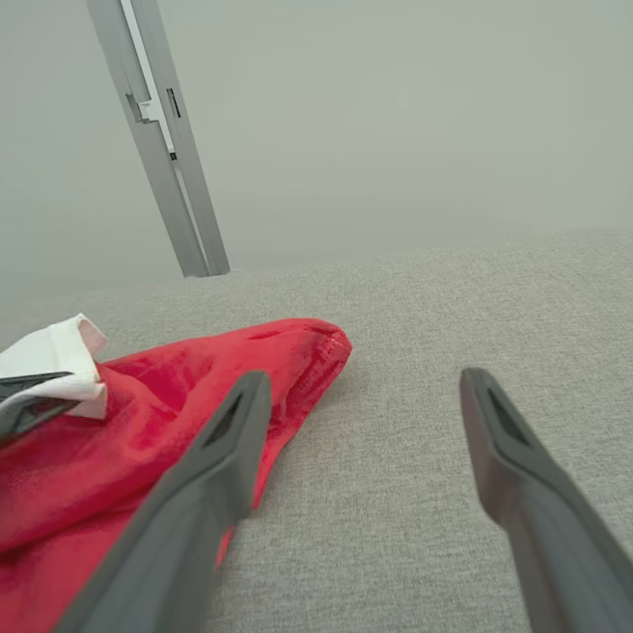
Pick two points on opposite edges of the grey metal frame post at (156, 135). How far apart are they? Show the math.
True span: about 8.1 cm
Edge pixels: (135, 143), (189, 125)
Span in pixels = sqrt((189 - 135)^2 + (143 - 125)^2) = 57 px
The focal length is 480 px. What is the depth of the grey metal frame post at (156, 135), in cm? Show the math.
Depth = focal length * true span / span in pixels = 480 * 8.1 / 57 = 68.2 cm
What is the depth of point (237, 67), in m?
0.611
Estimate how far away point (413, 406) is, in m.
0.256
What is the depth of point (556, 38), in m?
0.608
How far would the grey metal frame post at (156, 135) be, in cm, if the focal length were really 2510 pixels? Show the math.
Depth = focal length * true span / span in pixels = 2510 * 8.1 / 57 = 356.7 cm
